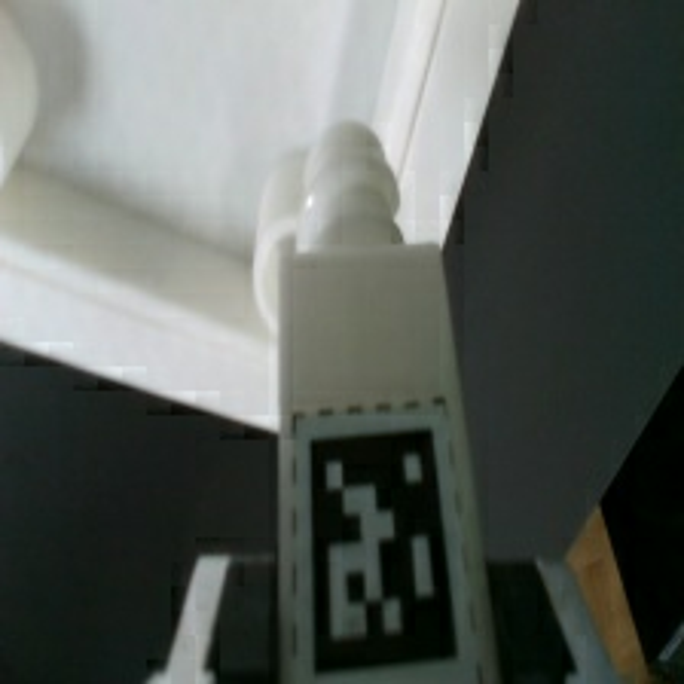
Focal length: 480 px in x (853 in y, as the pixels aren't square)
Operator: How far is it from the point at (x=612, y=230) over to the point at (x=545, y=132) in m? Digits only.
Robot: 0.045
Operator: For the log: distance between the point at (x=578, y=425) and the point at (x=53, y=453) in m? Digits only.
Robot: 0.265
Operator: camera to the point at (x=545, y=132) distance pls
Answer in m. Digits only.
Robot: 0.188
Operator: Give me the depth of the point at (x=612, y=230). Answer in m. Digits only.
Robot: 0.206
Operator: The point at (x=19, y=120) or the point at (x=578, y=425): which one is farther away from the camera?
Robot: point at (x=578, y=425)
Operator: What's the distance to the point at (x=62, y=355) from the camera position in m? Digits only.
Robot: 0.180
